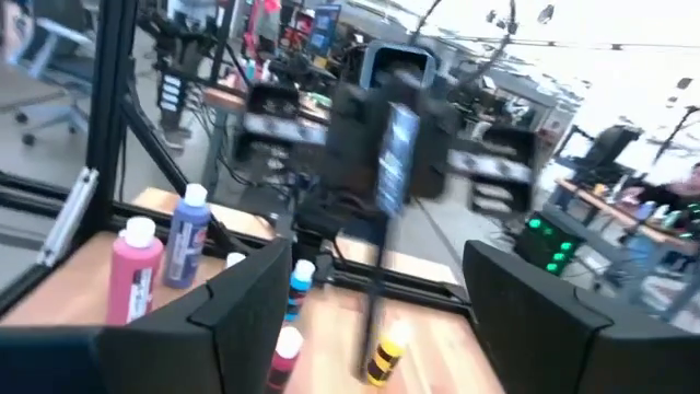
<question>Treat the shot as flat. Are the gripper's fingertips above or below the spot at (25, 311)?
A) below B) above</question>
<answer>B</answer>
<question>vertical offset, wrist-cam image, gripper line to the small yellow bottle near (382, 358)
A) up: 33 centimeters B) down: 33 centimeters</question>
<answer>B</answer>
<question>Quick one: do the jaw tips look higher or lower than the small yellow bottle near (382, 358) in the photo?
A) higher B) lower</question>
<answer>A</answer>
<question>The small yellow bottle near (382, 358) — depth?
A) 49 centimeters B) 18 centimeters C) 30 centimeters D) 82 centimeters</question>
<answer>A</answer>
